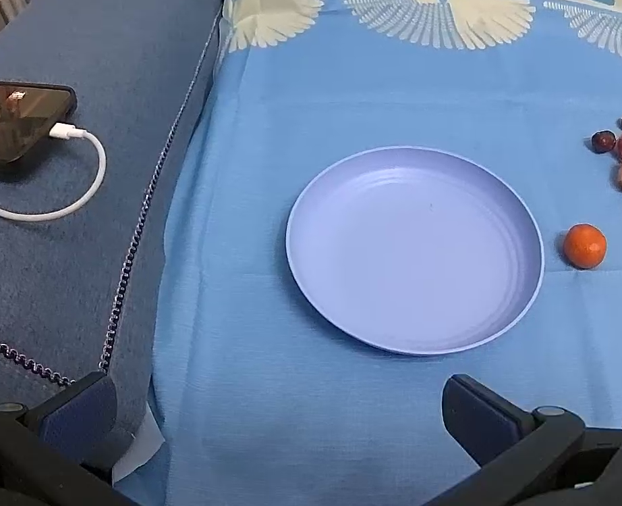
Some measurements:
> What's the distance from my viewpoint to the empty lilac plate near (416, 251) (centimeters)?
38.9 cm
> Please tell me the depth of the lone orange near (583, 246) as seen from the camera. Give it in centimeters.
36.4 cm
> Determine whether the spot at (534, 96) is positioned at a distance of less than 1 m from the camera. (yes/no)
Yes
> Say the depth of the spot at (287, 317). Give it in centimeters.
36.3 cm
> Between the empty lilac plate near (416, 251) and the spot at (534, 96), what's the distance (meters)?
0.271 m
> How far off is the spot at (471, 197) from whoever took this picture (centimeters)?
41.4 cm
